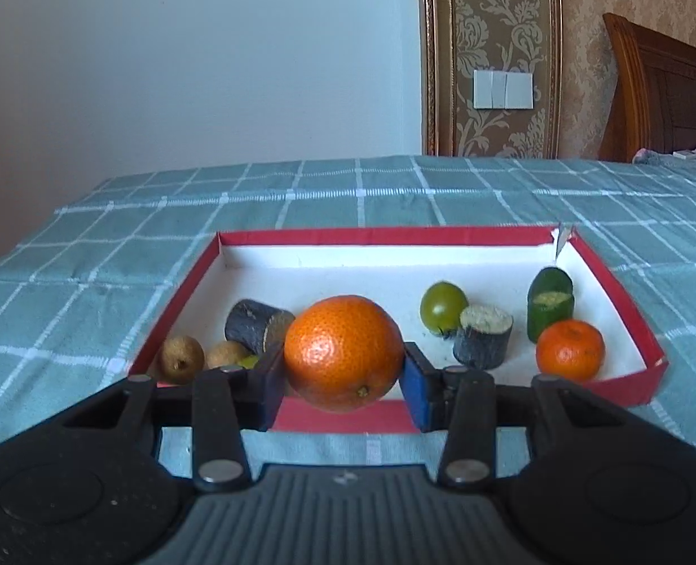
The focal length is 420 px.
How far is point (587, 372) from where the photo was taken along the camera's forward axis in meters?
0.21

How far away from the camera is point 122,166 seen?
0.79 m

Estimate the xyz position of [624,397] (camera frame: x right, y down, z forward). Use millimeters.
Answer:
(161, 71, 202)

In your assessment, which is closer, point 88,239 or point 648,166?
point 88,239

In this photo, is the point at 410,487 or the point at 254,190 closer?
the point at 410,487

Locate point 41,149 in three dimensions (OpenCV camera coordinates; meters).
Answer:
(-0.674, -0.276, 0.708)

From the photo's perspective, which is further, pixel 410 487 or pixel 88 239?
pixel 88 239

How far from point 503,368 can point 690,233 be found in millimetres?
389

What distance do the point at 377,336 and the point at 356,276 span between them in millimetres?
220

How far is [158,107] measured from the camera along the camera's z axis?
749 millimetres

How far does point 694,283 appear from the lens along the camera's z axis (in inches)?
12.29

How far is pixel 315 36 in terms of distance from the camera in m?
0.75

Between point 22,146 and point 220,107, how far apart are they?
1.553 ft

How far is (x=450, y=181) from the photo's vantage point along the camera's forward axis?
0.56 meters

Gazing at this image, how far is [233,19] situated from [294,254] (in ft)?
2.06

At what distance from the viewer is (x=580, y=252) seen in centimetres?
32.4

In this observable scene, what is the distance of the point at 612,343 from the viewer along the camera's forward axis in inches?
10.06
